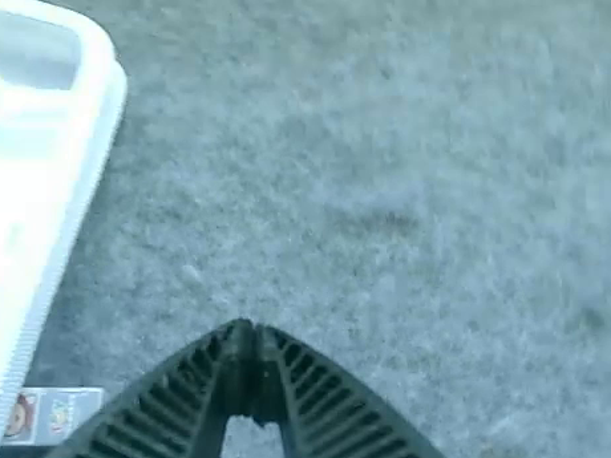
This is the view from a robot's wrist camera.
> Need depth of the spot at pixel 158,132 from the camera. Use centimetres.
approx. 22.6 centimeters
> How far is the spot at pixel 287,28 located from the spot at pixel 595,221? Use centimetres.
approx. 14.4 centimeters
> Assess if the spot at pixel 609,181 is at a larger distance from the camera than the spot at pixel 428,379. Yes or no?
yes
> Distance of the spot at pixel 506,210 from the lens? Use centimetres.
approx. 22.6 centimeters
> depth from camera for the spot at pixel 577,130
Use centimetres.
approx. 24.3 centimeters
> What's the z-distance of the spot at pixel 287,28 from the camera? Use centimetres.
approx. 25.1 centimeters
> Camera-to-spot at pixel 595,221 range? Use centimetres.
approx. 22.7 centimeters
